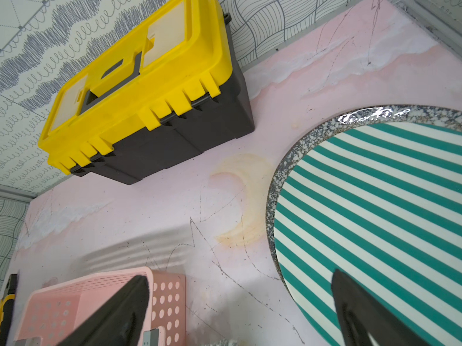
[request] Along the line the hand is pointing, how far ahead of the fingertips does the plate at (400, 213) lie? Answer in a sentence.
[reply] The axial distance from the jaws to the plate at (400, 213) is 11.5 centimeters.
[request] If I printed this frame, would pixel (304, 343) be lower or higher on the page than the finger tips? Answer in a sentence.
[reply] In the frame, pixel (304, 343) appears lower than the finger tips.
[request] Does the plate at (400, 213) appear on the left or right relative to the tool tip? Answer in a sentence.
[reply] The side of the gripper that the plate at (400, 213) is on is the right.
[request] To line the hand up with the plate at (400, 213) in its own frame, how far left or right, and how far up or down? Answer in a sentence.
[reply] The in-plane displacement from the gripper axis to the plate at (400, 213) amounts to 18.0 centimeters to the right and 4.8 centimeters down.
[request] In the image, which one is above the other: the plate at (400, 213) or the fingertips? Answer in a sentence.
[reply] In the image, the plate at (400, 213) is above the fingertips.
